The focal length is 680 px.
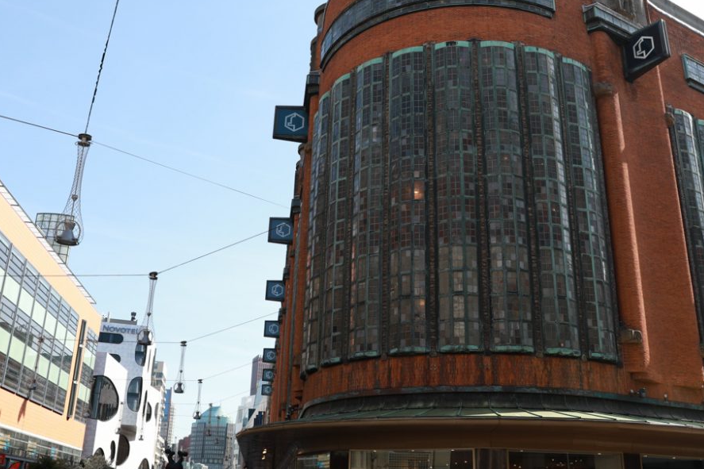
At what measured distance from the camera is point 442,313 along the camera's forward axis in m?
26.6

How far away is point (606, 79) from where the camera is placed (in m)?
32.0

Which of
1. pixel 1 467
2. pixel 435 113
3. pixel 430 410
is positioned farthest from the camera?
pixel 1 467

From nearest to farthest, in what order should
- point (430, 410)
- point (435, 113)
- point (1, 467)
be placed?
point (430, 410) < point (435, 113) < point (1, 467)

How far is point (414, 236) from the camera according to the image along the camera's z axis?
27992 mm

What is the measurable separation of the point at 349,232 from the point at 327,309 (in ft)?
11.6

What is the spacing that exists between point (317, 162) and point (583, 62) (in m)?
13.8

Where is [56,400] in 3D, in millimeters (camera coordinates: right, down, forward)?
(-28779, 16144, 67443)

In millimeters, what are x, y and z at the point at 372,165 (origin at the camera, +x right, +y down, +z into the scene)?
(941, -3107, 30417)

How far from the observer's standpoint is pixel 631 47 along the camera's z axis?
1308 inches

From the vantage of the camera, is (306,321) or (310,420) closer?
(310,420)

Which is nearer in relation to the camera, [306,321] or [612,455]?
[612,455]

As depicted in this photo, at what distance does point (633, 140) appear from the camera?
32.4 metres

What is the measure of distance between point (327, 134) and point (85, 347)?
5415cm

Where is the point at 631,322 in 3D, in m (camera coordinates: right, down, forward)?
(11.34, 3.56, 27.62)

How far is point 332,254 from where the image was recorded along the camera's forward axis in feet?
102

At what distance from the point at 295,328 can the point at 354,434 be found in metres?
12.3

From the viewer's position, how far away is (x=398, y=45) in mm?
31779

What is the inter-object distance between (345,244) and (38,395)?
43.6 metres

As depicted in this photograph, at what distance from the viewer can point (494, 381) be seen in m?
25.3

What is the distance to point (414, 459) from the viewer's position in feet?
82.0

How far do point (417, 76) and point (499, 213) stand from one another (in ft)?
25.1

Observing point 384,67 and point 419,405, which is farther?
point 384,67
